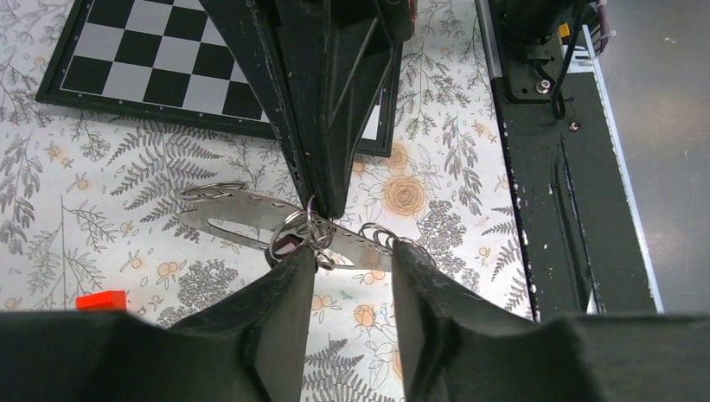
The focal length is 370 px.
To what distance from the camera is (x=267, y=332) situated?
71 mm

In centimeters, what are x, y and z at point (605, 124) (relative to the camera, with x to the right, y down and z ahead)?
(27.2, -8.2, 39.5)

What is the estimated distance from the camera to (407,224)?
0.349 metres

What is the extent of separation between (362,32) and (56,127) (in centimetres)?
34.4

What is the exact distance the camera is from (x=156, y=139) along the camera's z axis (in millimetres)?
349

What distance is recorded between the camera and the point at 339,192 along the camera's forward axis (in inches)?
5.70

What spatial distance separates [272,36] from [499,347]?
0.106m

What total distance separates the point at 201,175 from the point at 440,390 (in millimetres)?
325

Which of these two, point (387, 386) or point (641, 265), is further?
point (641, 265)

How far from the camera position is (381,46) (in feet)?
0.515

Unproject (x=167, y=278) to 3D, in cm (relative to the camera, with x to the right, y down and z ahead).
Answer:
(-16.0, 6.6, 31.7)

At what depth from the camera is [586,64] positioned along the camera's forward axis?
41.6 centimetres

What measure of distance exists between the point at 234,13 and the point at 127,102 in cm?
28.0

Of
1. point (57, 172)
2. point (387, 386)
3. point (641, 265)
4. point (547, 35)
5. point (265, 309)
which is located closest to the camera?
point (265, 309)

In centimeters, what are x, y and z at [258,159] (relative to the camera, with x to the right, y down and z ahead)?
(-9.1, -3.9, 35.2)

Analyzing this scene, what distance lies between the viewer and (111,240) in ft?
1.052

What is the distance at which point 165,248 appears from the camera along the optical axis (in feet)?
1.060

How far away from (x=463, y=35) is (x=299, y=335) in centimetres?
40.4

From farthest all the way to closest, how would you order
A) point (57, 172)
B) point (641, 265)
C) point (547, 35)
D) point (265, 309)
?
point (547, 35) → point (641, 265) → point (57, 172) → point (265, 309)

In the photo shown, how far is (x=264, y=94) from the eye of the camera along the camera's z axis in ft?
0.405

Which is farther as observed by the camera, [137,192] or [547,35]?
[547,35]

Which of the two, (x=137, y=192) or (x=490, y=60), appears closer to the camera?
(x=137, y=192)

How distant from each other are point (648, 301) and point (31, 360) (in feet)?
1.470
